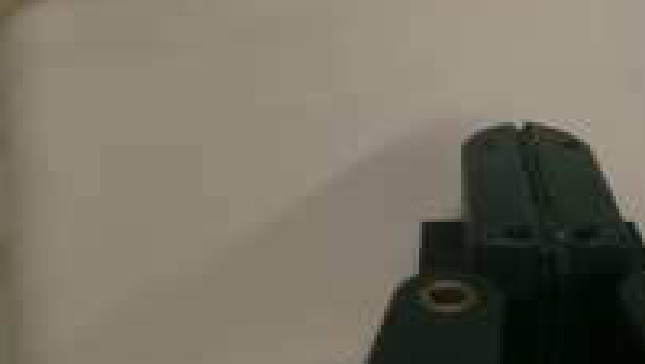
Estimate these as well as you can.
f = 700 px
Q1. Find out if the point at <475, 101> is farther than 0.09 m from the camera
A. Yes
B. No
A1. A

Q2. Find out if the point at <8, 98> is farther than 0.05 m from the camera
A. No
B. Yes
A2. B

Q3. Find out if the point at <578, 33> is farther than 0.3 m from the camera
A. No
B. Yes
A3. A

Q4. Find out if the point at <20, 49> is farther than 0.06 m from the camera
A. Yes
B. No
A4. A

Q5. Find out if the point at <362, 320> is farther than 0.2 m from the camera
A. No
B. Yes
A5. A

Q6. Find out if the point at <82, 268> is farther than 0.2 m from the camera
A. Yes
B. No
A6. B

